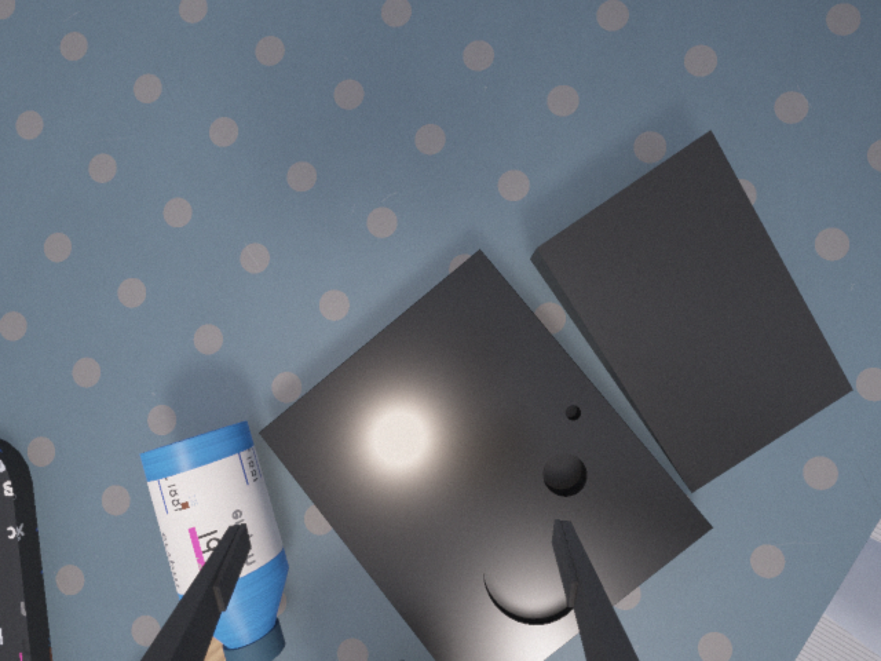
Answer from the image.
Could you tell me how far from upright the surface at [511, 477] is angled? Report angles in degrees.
~90 deg.
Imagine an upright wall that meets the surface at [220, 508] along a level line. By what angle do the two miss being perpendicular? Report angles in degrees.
~36 deg.
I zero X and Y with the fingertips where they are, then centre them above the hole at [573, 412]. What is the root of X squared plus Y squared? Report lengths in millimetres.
~74 millimeters.
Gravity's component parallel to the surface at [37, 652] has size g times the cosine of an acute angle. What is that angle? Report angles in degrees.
~1 deg.
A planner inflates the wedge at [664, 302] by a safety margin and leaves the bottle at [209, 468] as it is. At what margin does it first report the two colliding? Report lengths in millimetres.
~185 millimeters.
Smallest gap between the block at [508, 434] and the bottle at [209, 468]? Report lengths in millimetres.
~5 millimeters.
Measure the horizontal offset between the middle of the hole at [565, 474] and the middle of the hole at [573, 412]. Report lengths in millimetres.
~33 millimeters.
